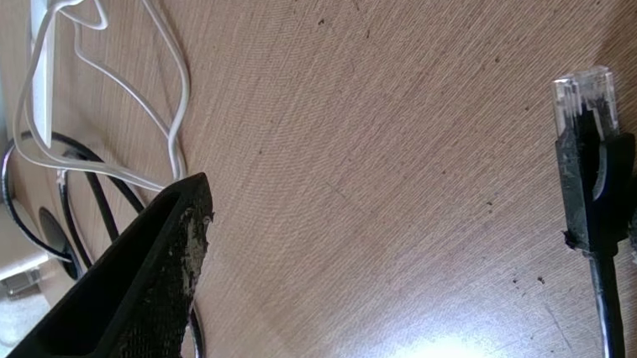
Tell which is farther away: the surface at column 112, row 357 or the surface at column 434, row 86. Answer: surface at column 434, row 86
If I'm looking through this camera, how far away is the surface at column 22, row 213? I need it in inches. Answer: 24.0
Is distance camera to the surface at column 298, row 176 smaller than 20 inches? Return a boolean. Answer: true
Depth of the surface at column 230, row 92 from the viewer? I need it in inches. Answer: 9.9
